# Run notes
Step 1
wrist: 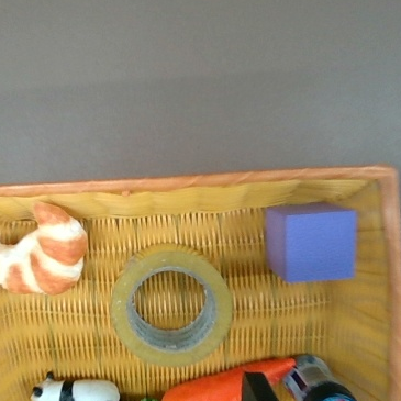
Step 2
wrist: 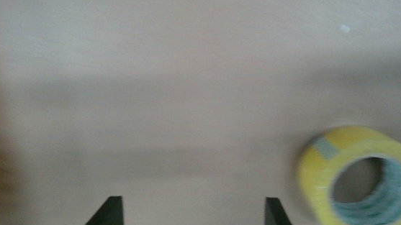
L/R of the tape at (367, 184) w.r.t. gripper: Right.
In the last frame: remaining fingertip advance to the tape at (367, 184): 5 in.
